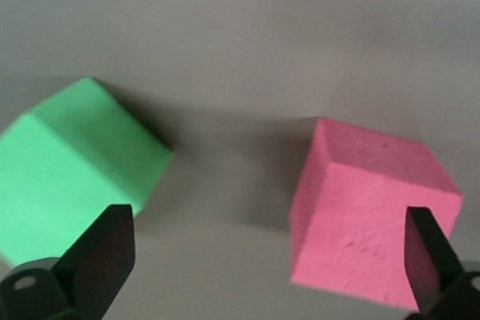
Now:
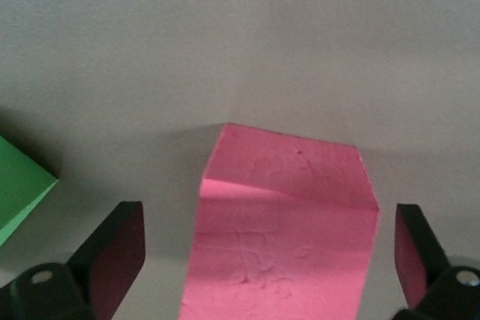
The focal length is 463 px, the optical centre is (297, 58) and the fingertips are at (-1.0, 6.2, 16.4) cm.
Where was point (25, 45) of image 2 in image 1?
[156, 38]
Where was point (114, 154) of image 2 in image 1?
[223, 136]
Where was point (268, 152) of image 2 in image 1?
[363, 144]
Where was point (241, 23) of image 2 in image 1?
[340, 32]
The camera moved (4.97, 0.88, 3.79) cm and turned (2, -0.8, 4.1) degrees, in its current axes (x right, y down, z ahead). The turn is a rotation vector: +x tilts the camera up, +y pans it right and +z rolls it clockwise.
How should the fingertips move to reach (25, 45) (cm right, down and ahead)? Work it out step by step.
Match in image 1: (156, 38)
Lens distortion: small
Corrected for the turn = (156, 38) rotated by (-2, 0.8, -4.1) degrees = (163, 64)
Shift in x = 163 − 25 = 138 px
Pixels from centre = 163 − 297 = -134 px
Depth = (focal length × move right − pixels from centre × move ahead) ÷ shift = (463 × 4.97 − (-134) × 3.79) ÷ 138 = (2301.11 − (-507.86)) ÷ 138 = 2808.97 ÷ 138 = 20.4 cm
Right of the camera = (x − centre x) × depth ÷ focal length = (25 − 297) × 20.4 ÷ 463 = -12.0 cm
Down from the camera = (y − centre y) × depth ÷ focal length = (45 − 58) × 20.4 ÷ 463 = -0.6 cm
From the fingertips = (right, down, depth) − fingertips = (-12.0, -0.6, 20.4) − (-1.0, 6.2, 16.4) = (-11.0, -6.8, 4.0) cm
Between the fingers? no
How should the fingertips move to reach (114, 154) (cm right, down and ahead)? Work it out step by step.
Match in image 1: (223, 136)
Lens distortion: small
Corrected for the turn = (223, 136) rotated by (-2, 0.8, -4.1) degrees = (236, 157)
Shift in x = 236 − 114 = 122 px
Pixels from centre = 236 − 297 = -61 px
Depth = (focal length × move right − pixels from centre × move ahead) ÷ shift = (463 × 4.97 − (-61) × 3.79) ÷ 122 = (2301.11 − (-231.19)) ÷ 122 = 2532.3 ÷ 122 = 20.8 cm
Right of the camera = (x − centre x) × depth ÷ focal length = (114 − 297) × 20.8 ÷ 463 = -8.2 cm
Down from the camera = (y − centre y) × depth ÷ focal length = (154 − 58) × 20.8 ÷ 463 = 4.3 cm
From the fingertips = (right, down, depth) − fingertips = (-8.2, 4.3, 20.8) − (-1.0, 6.2, 16.4) = (-7.2, -1.9, 4.4) cm
Between the fingers? no
